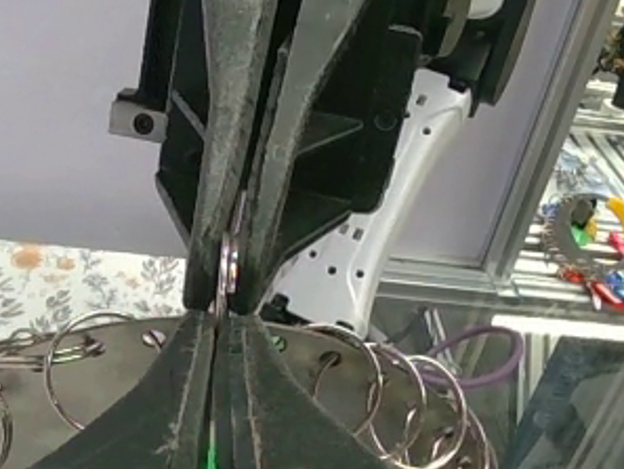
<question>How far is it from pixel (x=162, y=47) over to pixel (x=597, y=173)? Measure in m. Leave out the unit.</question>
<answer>1.051</answer>
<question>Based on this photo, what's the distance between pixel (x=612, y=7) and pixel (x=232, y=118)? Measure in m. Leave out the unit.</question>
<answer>0.686</answer>
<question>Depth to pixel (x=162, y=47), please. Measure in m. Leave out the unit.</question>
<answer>0.222</answer>
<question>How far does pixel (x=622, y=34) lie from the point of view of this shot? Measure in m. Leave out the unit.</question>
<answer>1.294</answer>
